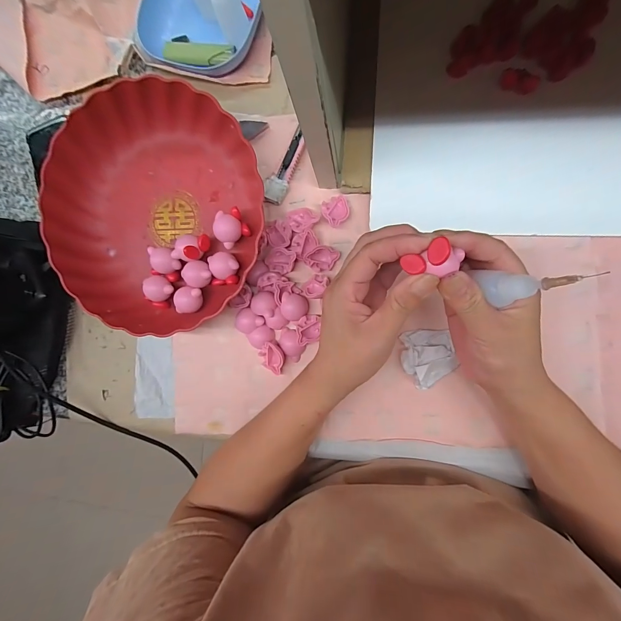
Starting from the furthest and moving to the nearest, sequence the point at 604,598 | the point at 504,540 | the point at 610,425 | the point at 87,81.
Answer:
1. the point at 87,81
2. the point at 610,425
3. the point at 504,540
4. the point at 604,598

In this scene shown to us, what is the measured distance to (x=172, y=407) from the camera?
35.4cm

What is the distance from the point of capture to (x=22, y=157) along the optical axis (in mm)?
410

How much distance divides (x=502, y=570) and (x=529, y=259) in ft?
0.862

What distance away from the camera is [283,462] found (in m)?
0.283

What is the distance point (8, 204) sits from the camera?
408 mm

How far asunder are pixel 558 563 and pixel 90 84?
646 millimetres

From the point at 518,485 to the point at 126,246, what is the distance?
489 mm

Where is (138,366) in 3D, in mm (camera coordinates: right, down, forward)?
(-200, 65, 356)

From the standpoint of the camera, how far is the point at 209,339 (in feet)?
1.155

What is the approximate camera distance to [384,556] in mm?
198

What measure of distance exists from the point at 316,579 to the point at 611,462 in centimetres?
23.0

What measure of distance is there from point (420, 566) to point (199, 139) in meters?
0.420

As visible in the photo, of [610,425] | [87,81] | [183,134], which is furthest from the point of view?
[87,81]

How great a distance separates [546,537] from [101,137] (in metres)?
0.534

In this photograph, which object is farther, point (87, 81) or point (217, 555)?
point (87, 81)

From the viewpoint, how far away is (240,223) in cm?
32.2

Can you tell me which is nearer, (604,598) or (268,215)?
(604,598)

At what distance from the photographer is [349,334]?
218 mm

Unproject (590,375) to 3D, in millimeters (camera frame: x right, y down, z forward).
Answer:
(262, 60, 287)

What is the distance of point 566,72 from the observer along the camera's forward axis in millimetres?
285

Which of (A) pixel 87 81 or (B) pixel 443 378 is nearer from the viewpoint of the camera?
(B) pixel 443 378

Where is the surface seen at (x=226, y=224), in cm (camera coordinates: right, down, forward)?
(-8.7, -8.9, 31.6)
